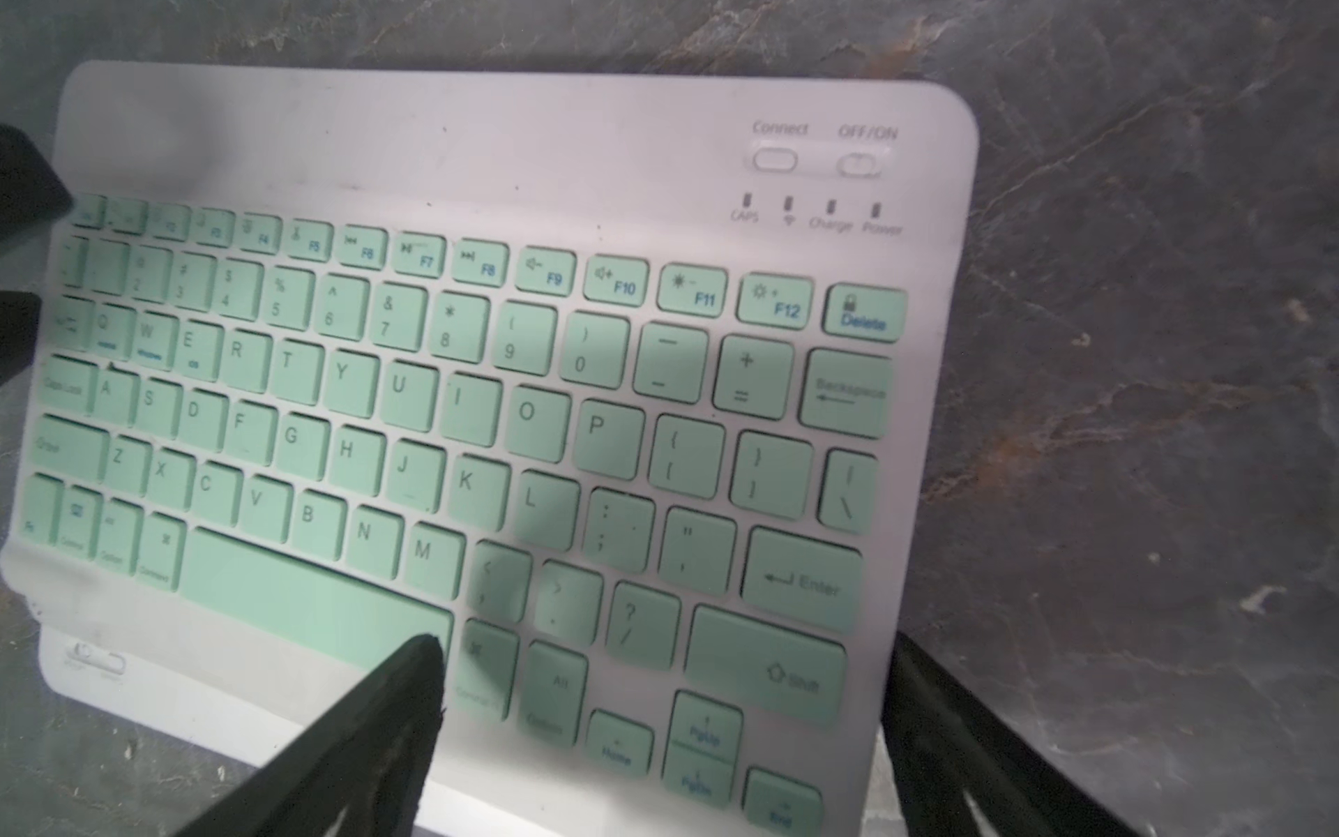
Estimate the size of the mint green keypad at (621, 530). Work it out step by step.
Physical size ≈ 1.4 cm
Edge pixels: (587, 525), (650, 535)
Size in the image = √((650 − 587)² + (535 − 525)²) = 64 px
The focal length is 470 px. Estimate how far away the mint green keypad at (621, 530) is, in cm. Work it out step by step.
Distance from the camera = focal length × physical size / size in the image = 470 × 1.4 / 64 = 10.3 cm
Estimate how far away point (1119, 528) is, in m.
0.096
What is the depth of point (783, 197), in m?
0.096
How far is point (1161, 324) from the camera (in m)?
0.094
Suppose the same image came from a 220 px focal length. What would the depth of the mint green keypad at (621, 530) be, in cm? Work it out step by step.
Distance from the camera = focal length × physical size / size in the image = 220 × 1.4 / 64 = 4.8 cm
